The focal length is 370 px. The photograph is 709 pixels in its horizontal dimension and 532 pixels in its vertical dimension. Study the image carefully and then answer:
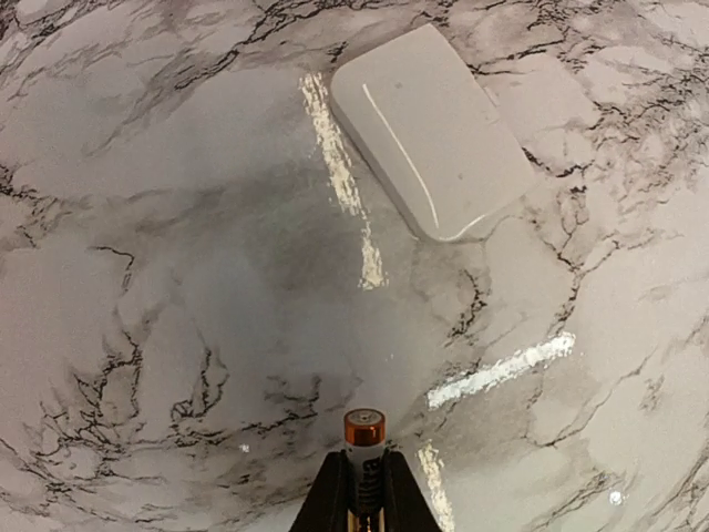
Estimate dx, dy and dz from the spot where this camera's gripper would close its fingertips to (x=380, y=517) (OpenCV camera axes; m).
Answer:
(0.004, 0.010, -0.009)

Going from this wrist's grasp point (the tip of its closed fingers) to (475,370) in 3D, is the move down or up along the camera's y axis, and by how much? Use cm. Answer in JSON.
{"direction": "up", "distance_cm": 2.4}

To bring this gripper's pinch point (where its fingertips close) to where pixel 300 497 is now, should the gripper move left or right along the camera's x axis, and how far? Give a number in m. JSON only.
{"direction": "left", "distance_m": 0.020}

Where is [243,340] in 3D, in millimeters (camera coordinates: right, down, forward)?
(-33, 19, 99)

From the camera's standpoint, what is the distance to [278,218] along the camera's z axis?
0.319ft

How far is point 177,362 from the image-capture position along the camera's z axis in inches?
3.86

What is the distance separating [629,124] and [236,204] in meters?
0.135

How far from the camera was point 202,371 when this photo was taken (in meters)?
0.099

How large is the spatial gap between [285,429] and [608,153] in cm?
13.7

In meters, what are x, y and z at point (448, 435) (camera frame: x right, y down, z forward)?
(0.027, 0.050, 0.106)

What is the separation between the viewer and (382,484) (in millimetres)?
81

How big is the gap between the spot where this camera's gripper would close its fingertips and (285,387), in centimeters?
3.2

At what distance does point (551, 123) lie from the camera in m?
0.101

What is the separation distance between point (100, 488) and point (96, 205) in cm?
10.1

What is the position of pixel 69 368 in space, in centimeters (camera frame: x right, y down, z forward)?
(-9.6, 3.1, 9.5)

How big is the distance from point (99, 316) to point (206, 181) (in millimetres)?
54

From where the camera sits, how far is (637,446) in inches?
4.52

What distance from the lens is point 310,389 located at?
102 millimetres

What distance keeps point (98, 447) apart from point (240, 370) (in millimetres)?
66

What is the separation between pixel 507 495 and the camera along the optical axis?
0.110m

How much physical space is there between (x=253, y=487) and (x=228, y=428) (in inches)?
0.88

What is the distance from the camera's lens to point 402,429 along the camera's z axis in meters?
0.105
